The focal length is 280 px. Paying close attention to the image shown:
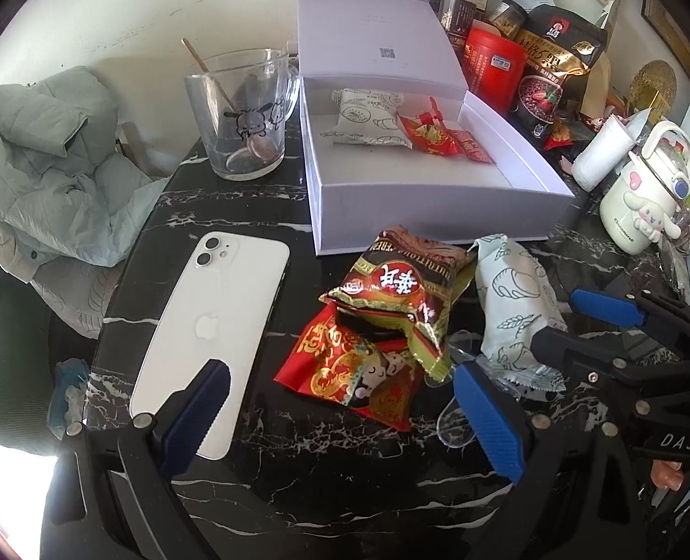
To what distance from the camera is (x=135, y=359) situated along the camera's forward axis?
140 mm

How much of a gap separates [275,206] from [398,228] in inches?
4.17

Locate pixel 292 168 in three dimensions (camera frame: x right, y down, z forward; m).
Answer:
(-0.049, -0.104, 0.245)

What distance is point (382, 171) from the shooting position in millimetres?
245

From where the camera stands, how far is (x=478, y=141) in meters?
0.30

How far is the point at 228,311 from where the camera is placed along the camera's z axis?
157 millimetres

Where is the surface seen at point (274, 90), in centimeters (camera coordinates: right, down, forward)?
(-5.3, -14.3, 17.2)

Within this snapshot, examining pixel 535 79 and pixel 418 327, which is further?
pixel 535 79

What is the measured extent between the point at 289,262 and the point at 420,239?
0.285ft

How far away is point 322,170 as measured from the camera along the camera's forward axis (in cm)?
24.0

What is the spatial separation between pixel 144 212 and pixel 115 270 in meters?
0.14

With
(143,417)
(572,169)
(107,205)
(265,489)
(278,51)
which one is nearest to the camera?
(143,417)

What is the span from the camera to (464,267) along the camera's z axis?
0.16 m

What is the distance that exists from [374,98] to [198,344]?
0.27 metres

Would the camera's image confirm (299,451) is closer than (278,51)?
Yes

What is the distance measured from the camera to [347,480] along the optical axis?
119 millimetres

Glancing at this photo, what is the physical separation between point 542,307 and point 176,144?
2.826 feet

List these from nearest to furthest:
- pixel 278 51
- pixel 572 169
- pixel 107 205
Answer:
pixel 278 51
pixel 572 169
pixel 107 205

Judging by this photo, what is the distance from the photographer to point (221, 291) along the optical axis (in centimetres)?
16.4

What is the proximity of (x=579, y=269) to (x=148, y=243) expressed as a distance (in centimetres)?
39.9

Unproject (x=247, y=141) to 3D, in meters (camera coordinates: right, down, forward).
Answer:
(-0.077, -0.110, 0.194)

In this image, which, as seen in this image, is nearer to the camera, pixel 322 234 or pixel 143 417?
pixel 143 417

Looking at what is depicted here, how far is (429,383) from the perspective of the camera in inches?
5.91
